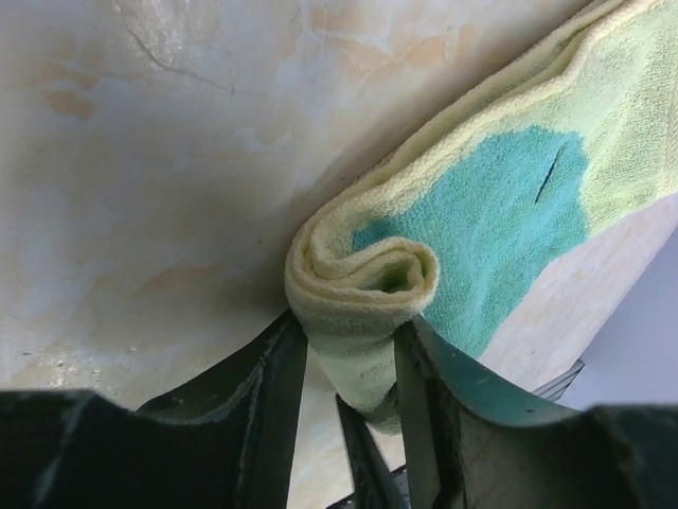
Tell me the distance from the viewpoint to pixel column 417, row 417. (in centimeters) Its depth is about 9.5 centimeters.
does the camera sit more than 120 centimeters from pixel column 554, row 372 Nope.
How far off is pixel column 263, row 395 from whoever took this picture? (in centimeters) Looks like 8.0 centimeters.
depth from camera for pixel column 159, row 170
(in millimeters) Pixel column 159, row 170 sits about 93 millimeters away.
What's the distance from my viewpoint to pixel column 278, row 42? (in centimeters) It's 9.4 centimeters away.
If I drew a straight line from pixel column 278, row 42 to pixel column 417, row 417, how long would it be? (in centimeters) I get 8.3 centimeters.
